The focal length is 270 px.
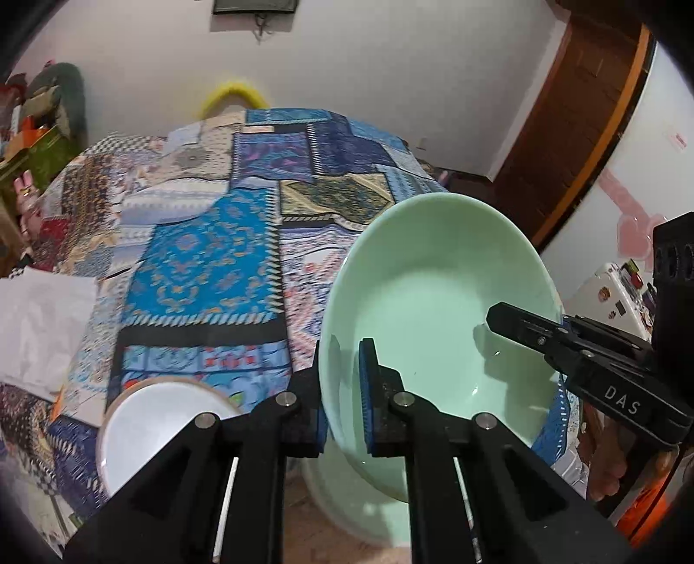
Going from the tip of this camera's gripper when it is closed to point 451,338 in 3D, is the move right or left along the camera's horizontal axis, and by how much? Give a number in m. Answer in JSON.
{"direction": "right", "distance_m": 0.060}

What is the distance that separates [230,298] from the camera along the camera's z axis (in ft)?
0.961

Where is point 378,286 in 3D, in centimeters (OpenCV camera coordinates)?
(1.5, 0.3, 13.1)

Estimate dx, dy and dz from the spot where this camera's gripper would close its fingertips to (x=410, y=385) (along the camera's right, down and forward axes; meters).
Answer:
(0.034, 0.021, 0.000)

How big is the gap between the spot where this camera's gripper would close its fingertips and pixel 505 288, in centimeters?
10.1

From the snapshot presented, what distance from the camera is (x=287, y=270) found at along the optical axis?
33.6 cm

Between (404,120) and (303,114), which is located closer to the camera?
(303,114)

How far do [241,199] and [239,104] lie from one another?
1.118 metres

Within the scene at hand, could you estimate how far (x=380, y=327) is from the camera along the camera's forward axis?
132 millimetres

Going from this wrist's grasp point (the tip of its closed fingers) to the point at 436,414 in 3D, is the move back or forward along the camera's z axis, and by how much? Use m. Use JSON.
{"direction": "back", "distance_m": 0.063}

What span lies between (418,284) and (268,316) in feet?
0.663

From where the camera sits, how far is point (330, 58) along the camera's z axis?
3.433ft

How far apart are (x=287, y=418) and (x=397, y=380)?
1.56 inches

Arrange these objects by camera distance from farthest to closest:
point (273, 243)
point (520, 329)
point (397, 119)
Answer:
point (397, 119) → point (273, 243) → point (520, 329)

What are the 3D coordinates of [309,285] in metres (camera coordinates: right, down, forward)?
(-0.045, 0.006, 0.313)

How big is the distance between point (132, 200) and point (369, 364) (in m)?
0.552

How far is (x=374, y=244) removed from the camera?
11.2cm

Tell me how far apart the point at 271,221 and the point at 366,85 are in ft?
4.451

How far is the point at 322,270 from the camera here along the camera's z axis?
326mm

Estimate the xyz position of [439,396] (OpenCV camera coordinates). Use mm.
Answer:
(52, 65, 134)

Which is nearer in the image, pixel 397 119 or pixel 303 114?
pixel 303 114

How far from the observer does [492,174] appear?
205.5 centimetres

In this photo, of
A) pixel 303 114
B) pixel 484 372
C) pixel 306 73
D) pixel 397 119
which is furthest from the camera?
pixel 397 119

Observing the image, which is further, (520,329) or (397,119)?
(397,119)

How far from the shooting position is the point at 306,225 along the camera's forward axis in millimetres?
390

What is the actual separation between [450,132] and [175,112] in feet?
5.961

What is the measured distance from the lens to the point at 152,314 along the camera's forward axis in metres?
0.248
